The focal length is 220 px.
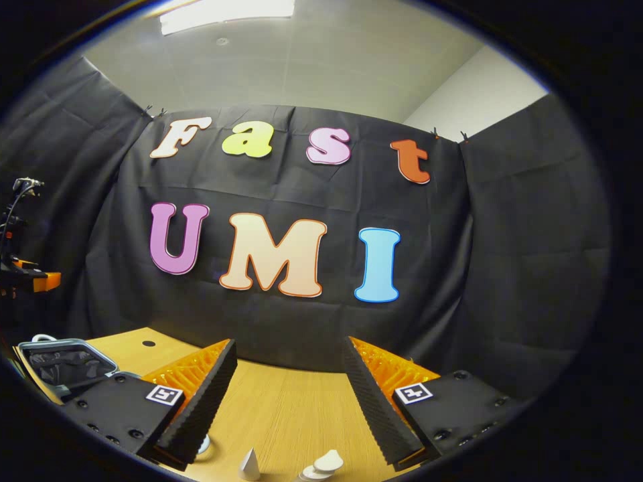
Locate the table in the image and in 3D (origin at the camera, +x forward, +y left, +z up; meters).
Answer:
(291, 408), at (0.426, 0.060, -0.543)

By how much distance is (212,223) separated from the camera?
733mm

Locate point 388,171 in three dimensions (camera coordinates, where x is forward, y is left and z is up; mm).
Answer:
(894, -313, 353)

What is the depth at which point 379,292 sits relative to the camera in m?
0.765

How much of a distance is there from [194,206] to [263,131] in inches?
20.65

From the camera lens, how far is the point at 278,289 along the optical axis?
28.74 inches

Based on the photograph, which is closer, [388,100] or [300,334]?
[300,334]

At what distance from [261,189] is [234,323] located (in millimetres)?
601

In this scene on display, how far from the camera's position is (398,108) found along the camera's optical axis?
196.3 centimetres

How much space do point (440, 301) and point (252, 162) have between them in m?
1.060

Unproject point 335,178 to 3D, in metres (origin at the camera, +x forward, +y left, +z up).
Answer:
(0.860, -0.063, 0.295)

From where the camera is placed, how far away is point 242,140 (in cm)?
85.1

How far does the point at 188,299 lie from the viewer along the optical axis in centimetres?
67.2

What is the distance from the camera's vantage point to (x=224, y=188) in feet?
2.529

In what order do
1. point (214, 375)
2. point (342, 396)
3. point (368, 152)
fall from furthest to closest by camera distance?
1. point (368, 152)
2. point (342, 396)
3. point (214, 375)

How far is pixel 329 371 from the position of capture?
2.289 ft

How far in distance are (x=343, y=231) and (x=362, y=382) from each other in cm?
72.9

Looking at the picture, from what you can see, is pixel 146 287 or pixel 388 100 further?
pixel 388 100
